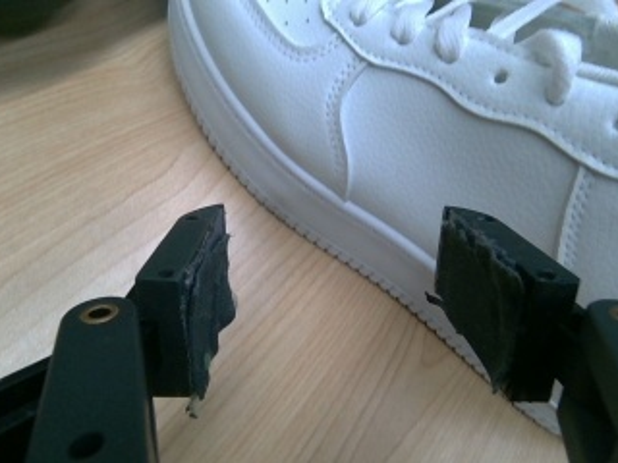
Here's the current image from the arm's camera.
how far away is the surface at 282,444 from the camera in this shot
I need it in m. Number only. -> 0.137
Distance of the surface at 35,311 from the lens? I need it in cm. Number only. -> 12.9
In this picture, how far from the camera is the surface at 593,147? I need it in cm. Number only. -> 10.8
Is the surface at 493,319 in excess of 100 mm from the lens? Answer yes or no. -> no
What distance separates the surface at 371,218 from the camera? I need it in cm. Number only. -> 15.0
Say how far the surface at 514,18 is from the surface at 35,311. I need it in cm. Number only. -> 17.6
